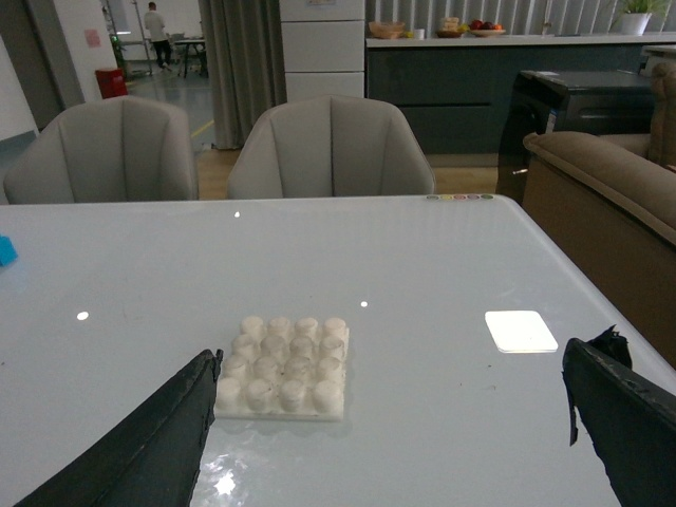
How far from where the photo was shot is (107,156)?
1.090 metres

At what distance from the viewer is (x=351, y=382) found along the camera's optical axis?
1.450 ft

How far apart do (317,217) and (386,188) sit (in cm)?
25.7

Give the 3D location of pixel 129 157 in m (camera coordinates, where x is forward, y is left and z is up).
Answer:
(1.083, 0.542, 0.261)

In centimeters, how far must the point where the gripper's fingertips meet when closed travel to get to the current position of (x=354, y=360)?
38.3

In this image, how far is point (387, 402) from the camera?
418 mm

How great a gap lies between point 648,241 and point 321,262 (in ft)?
2.741

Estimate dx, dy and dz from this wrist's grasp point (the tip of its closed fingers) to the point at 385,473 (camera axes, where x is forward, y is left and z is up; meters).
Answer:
(0.254, -0.032, -0.160)

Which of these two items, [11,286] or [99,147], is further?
[99,147]

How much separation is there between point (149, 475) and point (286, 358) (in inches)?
15.21

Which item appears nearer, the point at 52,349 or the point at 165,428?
the point at 165,428

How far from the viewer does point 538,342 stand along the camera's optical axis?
0.490 meters

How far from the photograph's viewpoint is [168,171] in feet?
3.309

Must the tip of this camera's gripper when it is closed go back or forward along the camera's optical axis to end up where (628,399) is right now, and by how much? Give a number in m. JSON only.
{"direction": "back", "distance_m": 0.022}

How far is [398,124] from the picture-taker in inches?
39.23

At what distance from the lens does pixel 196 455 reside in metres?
0.088

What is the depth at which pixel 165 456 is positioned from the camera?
7.6cm

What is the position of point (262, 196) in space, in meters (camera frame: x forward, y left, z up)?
(0.991, 0.179, 0.145)

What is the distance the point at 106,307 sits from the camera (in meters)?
0.566

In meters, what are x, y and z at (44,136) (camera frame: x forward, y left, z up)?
(1.078, 0.760, 0.316)

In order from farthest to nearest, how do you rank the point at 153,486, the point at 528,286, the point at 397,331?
the point at 528,286 → the point at 397,331 → the point at 153,486

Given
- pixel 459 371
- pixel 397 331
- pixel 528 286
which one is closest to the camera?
pixel 459 371

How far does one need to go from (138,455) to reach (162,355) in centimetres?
44.7

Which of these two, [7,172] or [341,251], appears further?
[7,172]

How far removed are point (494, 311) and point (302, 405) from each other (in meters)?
0.284

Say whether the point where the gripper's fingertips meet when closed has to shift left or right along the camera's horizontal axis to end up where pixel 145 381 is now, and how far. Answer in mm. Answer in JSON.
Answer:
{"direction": "left", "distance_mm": 209}

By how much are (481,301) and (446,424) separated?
215 mm
